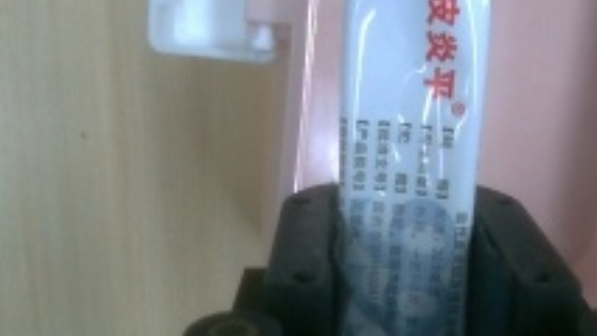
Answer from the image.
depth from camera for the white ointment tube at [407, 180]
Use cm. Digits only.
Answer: 8.2
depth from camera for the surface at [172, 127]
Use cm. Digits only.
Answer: 24.7
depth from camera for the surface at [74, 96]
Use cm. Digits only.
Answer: 24.0
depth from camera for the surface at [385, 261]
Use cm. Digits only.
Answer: 8.5
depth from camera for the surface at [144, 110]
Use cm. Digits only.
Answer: 24.4
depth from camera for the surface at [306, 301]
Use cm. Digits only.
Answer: 7.2
